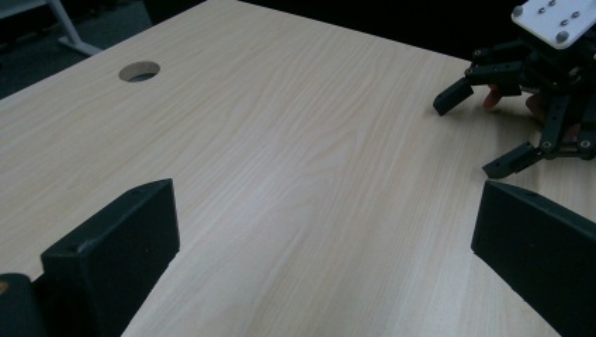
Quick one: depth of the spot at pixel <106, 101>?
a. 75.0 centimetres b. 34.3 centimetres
b. 34.3 centimetres
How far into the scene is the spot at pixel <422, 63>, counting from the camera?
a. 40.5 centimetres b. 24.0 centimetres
a. 40.5 centimetres
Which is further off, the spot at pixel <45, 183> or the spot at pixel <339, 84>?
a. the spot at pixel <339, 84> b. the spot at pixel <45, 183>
a. the spot at pixel <339, 84>
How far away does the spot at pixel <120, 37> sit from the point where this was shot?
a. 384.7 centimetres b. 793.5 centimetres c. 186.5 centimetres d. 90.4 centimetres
c. 186.5 centimetres
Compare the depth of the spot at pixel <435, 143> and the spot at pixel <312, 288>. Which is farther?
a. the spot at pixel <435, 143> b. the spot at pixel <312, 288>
a. the spot at pixel <435, 143>
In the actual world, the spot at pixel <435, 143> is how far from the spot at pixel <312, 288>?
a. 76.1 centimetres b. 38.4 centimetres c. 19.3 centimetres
c. 19.3 centimetres
